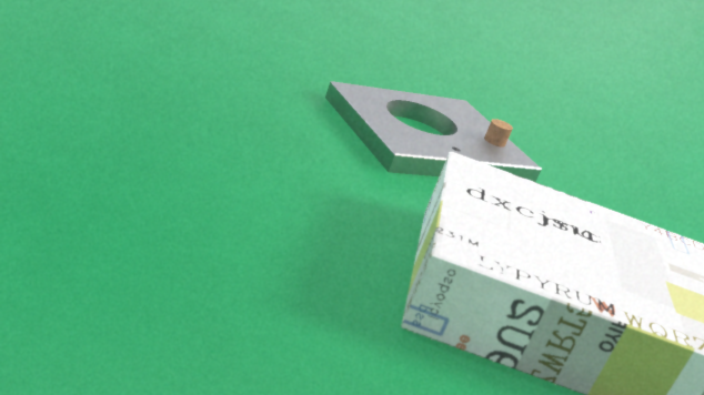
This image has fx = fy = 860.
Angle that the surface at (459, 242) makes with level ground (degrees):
0 degrees
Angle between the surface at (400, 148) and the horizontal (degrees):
1 degree
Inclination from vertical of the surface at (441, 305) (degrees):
0 degrees
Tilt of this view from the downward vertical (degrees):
64 degrees
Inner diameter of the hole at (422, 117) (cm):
4.0 cm
